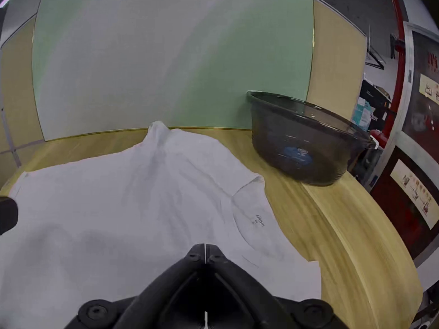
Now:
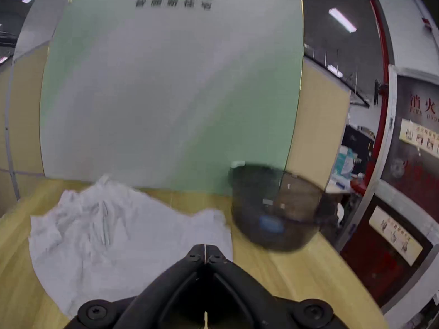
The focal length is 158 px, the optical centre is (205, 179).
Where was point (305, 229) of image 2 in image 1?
[343, 151]
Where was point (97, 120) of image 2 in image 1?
[93, 66]
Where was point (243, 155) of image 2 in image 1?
[257, 86]
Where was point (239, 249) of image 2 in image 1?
[268, 180]
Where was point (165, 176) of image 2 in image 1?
[173, 113]
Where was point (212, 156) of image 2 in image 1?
[225, 85]
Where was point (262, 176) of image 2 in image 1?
[282, 106]
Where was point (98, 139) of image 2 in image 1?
[96, 85]
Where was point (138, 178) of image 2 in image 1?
[143, 118]
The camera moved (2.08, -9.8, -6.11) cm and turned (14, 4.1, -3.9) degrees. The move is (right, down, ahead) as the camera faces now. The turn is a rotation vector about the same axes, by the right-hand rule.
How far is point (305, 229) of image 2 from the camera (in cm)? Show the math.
Match in image 1: (343, 151)
Lens distortion: too large to triangulate
Estimated depth ≈ 32.4 cm
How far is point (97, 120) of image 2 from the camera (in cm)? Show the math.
Match in image 1: (93, 66)
Lens distortion: too large to triangulate
Estimated depth ≈ 48.1 cm
